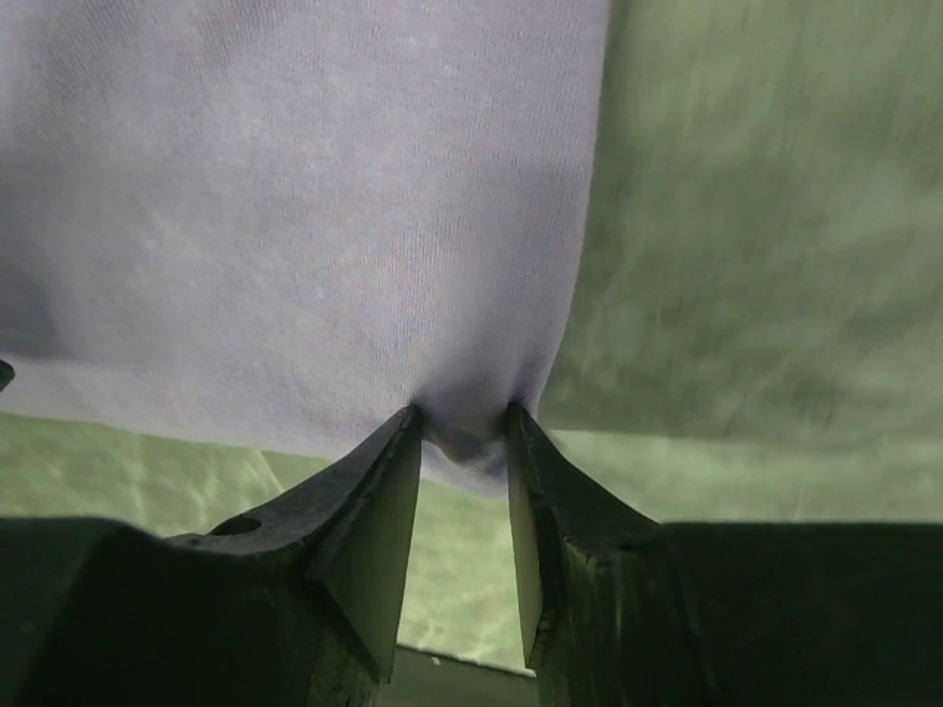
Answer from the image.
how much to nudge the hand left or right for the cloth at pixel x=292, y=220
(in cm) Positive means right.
-3.5
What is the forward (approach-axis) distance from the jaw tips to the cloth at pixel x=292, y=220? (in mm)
17
